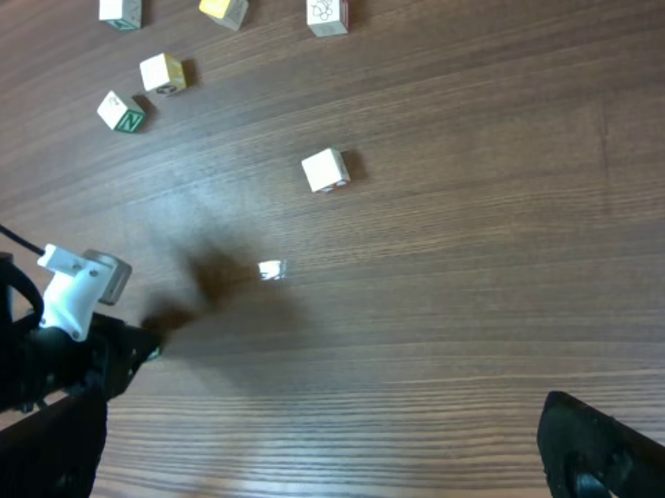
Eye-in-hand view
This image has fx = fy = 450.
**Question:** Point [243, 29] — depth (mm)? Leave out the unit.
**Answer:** 450

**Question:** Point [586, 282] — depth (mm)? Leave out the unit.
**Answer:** 373

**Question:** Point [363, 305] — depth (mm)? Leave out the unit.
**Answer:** 431

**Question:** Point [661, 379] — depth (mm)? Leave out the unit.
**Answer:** 361

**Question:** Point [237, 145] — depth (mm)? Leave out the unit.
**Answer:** 460

